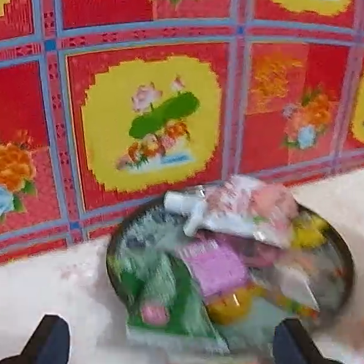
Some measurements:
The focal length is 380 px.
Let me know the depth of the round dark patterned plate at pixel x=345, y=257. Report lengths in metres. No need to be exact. 0.25 m.
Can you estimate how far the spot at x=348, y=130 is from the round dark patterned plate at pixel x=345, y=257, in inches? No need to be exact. 8 in.
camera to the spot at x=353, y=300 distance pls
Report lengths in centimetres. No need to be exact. 24 cm.
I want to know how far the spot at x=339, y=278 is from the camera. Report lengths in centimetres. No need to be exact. 23 cm.
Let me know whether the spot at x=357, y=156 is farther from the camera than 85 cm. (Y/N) N.
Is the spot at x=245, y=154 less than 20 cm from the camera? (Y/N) N.
